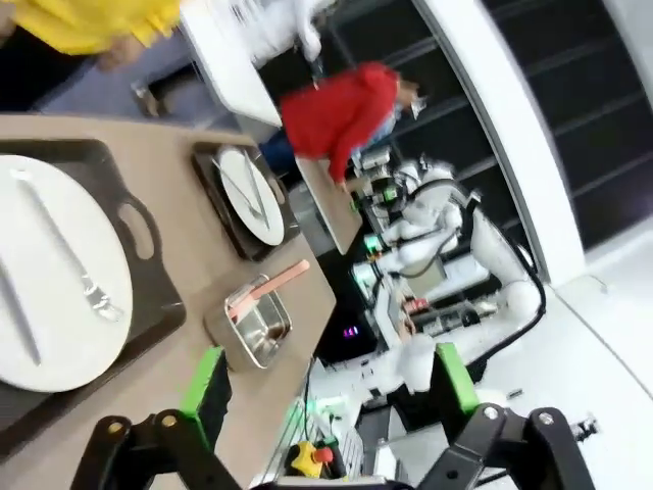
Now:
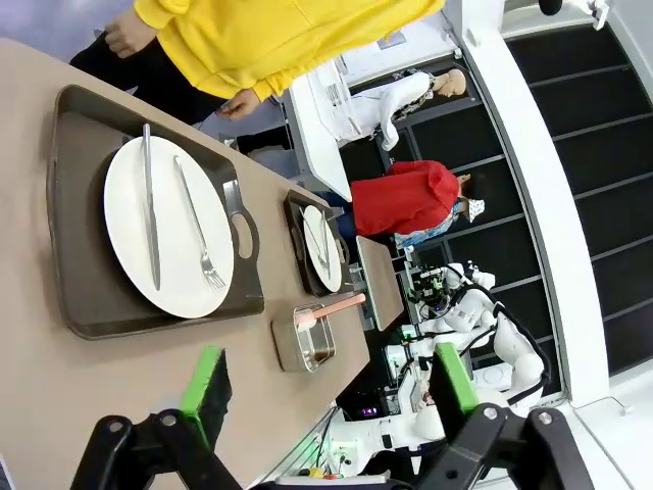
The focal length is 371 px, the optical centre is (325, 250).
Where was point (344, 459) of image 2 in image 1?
[333, 417]
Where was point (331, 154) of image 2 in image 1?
[248, 80]
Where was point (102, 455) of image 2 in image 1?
on the gripper
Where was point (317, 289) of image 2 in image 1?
[254, 250]
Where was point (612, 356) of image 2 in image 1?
[585, 233]
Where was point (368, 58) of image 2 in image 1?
out of view
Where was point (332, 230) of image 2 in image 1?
[260, 169]
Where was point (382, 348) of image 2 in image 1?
[348, 271]
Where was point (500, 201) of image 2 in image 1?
[442, 91]
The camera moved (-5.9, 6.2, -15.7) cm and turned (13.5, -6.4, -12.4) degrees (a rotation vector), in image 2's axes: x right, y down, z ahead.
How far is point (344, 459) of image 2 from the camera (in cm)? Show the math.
Same point in image 1: (333, 417)
Lens distortion: too large to triangulate
Estimated depth ≈ 104.6 cm
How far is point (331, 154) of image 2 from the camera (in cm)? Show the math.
Same point in image 1: (248, 80)
Lens distortion: too large to triangulate
Estimated depth ≈ 170.8 cm
